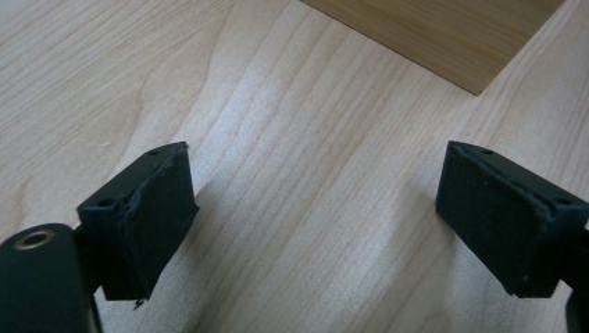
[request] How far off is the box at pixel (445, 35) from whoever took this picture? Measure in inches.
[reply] 4.2 inches
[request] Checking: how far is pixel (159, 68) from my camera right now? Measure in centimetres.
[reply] 12.3 centimetres
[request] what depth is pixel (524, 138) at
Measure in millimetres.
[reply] 111 millimetres
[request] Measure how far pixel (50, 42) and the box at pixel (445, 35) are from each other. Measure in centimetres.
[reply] 16.1 centimetres
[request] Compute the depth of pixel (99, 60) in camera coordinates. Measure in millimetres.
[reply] 125 millimetres
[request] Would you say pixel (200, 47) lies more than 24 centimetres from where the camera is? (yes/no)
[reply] no
